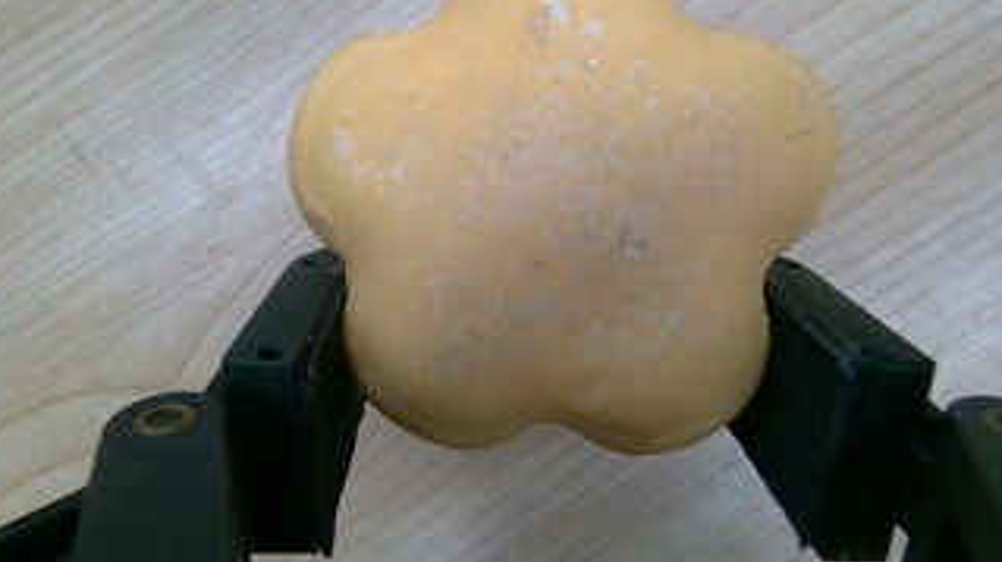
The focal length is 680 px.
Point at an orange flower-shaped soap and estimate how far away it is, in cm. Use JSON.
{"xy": [566, 152], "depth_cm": 7.2}
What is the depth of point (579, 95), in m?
0.072
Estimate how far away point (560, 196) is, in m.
0.073
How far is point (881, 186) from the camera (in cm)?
13.7
